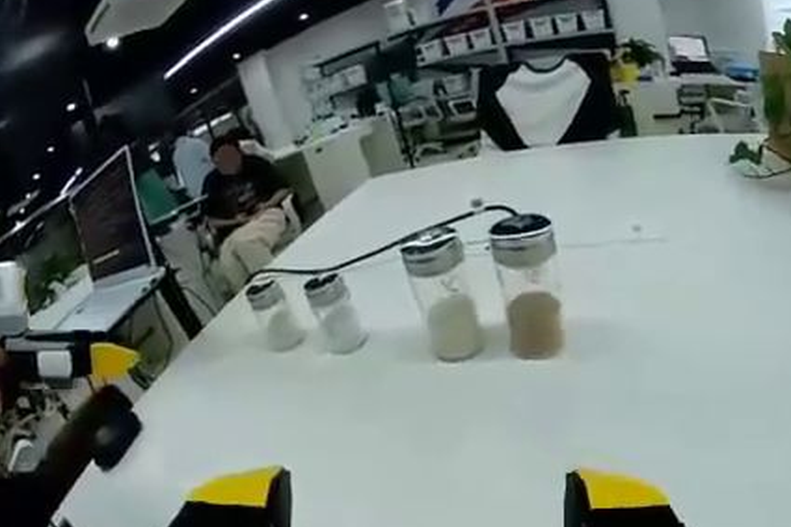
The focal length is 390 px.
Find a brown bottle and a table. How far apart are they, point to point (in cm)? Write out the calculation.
Brown bottle: at (531, 287), depth ≈ 31.7 cm
Table: at (730, 412), depth ≈ 22.7 cm
Gap across the image ≈ 17.8 cm
Depth gap = 31.7 - 22.7 = 9.0 cm
Distance = sqrt(gap across the image^2 + depth gap^2) = sqrt(17.8^2 + 9.0^2) = 19.9 cm
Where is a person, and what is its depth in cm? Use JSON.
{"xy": [231, 198], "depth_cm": 209.5}
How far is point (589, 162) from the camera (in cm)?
80.2
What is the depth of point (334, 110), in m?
5.454
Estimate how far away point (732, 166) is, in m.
0.597
